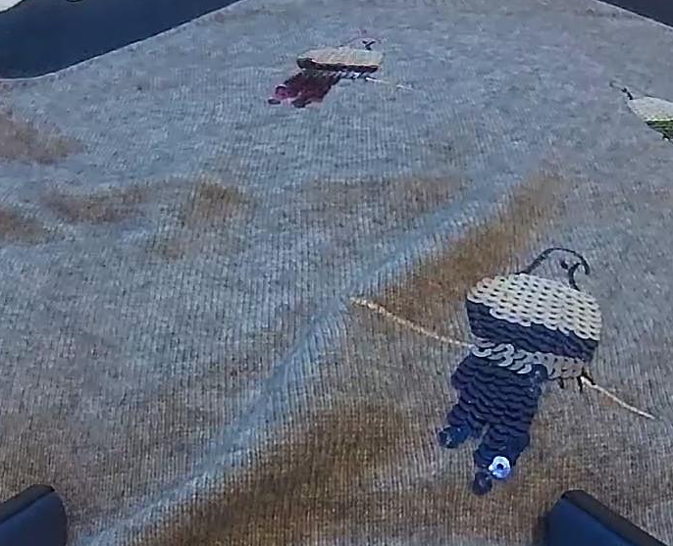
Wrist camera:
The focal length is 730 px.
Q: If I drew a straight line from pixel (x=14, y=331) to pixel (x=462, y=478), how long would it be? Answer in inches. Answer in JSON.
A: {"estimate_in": 4.3}
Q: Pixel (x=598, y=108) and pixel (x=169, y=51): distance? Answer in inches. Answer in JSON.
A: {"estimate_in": 7.2}
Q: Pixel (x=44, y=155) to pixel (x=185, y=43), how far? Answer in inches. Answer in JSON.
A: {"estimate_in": 4.4}
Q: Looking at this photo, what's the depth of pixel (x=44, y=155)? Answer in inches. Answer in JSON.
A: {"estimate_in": 9.1}
